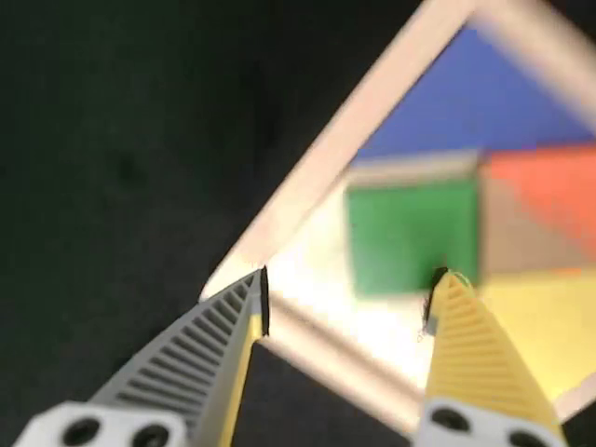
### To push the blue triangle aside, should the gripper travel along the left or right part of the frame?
right

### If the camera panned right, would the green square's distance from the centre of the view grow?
no

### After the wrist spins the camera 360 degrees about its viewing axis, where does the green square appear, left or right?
right

